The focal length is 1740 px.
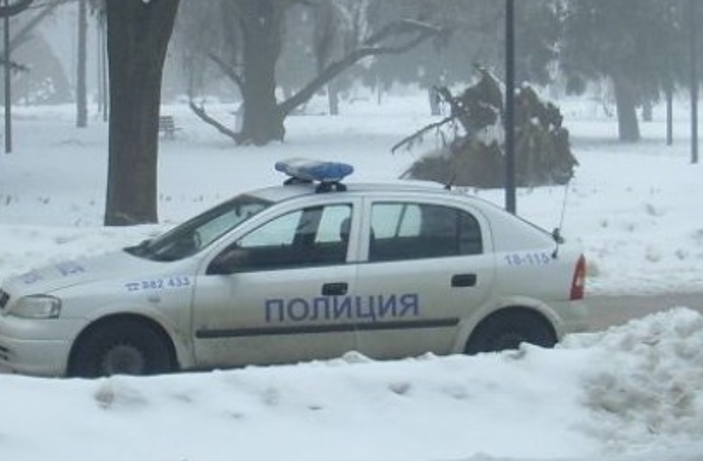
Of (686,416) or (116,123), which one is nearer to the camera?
(686,416)

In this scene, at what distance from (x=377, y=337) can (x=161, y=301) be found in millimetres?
1473

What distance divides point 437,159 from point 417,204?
20834mm

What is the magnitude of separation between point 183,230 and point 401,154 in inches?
1331

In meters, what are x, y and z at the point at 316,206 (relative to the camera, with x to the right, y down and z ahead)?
(-0.24, -0.16, 11.85)

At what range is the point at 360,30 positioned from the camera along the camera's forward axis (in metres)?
61.5

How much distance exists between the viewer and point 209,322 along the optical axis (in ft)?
37.7

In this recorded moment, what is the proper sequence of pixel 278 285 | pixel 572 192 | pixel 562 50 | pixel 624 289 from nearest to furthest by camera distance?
pixel 278 285
pixel 624 289
pixel 572 192
pixel 562 50

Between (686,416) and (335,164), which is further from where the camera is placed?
(335,164)

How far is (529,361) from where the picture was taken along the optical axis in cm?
862

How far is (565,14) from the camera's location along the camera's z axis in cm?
5629

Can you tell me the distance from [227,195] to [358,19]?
27926 mm

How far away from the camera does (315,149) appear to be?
4978cm

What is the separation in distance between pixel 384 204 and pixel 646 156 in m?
35.9

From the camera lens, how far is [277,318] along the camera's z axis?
1154 cm

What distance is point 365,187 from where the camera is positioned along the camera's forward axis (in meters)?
12.1

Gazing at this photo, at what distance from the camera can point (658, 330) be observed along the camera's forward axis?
9379 mm

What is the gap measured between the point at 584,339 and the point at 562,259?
232 centimetres

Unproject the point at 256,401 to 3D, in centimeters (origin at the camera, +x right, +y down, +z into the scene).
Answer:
(-43, 77, 782)

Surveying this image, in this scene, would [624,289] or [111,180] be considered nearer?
[624,289]

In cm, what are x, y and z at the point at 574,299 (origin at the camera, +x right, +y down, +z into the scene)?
(156, 48, 1218)

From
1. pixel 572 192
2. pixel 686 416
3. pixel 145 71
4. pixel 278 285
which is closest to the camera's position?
pixel 686 416

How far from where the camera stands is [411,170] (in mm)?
33005
